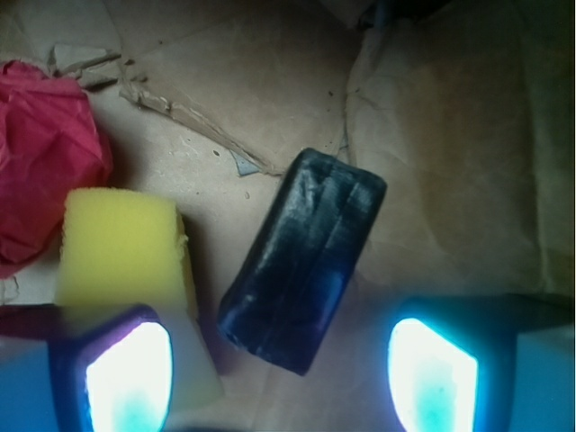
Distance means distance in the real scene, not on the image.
Operator: Say how far the spot at pixel [397, 184] is from the spot at pixel [210, 323].
Robot: Looks like 7.6 centimeters.
Operator: Which lies at the greater depth: the spot at pixel [397, 184] or the spot at pixel [328, 246]?
Robot: The farther one is the spot at pixel [397, 184].
Operator: Please tell me the depth of the spot at pixel [155, 65] as seen from the camera.
Robot: I'd say 9.4 centimeters.
